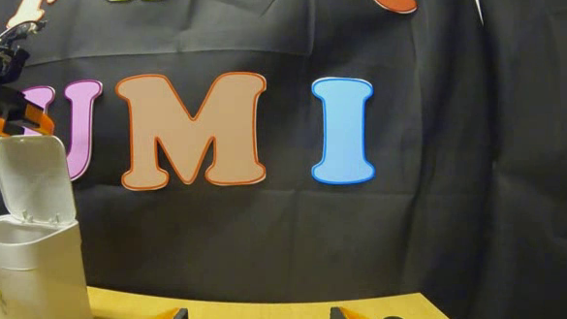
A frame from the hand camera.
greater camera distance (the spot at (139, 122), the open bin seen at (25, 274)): spot at (139, 122)
